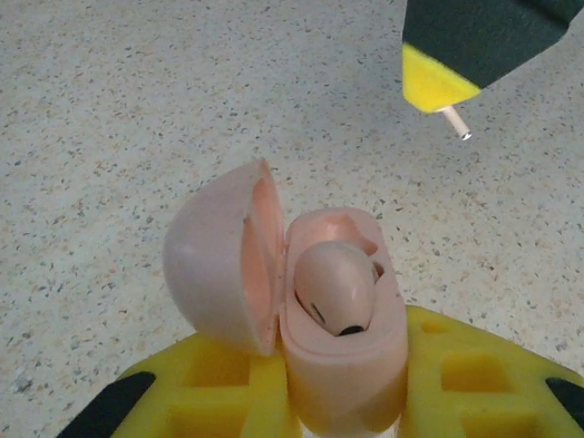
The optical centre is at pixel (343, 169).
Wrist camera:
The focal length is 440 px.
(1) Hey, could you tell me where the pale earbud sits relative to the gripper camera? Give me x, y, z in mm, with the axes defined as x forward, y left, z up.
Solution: (65, 1, -16)
